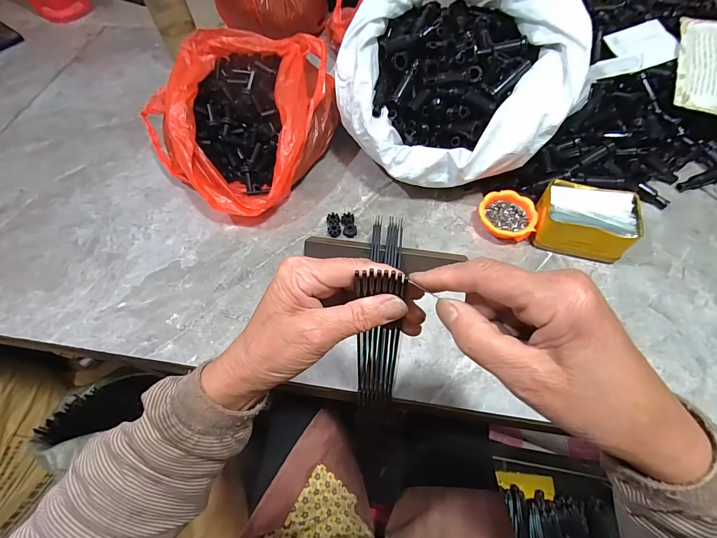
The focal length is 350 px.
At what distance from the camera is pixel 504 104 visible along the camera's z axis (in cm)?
46.1

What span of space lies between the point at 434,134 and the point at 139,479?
0.511 metres

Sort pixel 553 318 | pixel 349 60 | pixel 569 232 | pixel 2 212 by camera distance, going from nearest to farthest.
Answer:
1. pixel 553 318
2. pixel 569 232
3. pixel 349 60
4. pixel 2 212

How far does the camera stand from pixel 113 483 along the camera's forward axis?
0.789 feet

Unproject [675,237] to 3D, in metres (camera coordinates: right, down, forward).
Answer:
(0.448, -0.044, 0.495)

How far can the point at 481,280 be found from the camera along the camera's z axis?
187 millimetres

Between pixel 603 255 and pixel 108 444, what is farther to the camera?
pixel 603 255

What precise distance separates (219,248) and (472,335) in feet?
1.372

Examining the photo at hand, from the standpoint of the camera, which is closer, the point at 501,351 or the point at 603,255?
the point at 501,351

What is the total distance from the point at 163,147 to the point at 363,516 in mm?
685

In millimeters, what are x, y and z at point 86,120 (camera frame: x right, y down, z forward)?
(-528, -289, 681)

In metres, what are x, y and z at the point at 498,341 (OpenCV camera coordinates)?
(0.072, 0.037, 0.181)

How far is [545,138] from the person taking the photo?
47.2cm

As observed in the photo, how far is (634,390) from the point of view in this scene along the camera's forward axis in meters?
0.161

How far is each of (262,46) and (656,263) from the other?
668mm

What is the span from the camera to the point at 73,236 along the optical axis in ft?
1.748

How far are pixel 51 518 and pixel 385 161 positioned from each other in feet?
1.561

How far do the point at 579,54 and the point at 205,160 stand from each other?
1.731 ft

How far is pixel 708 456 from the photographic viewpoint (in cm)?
16.9

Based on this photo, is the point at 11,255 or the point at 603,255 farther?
the point at 11,255

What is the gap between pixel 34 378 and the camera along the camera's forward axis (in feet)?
3.297

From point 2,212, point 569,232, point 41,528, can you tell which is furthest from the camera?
point 2,212

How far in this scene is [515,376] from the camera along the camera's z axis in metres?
0.177
